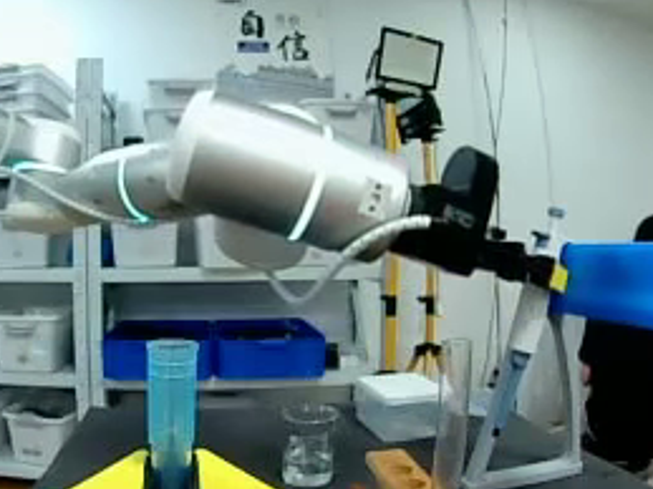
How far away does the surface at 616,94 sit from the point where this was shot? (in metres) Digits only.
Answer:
3.128
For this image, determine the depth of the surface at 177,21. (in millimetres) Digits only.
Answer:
2484
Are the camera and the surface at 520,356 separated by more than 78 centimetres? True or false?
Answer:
false
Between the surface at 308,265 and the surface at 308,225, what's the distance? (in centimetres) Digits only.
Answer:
160.1
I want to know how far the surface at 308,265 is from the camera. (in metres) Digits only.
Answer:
2.013
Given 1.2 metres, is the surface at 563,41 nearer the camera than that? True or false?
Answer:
false
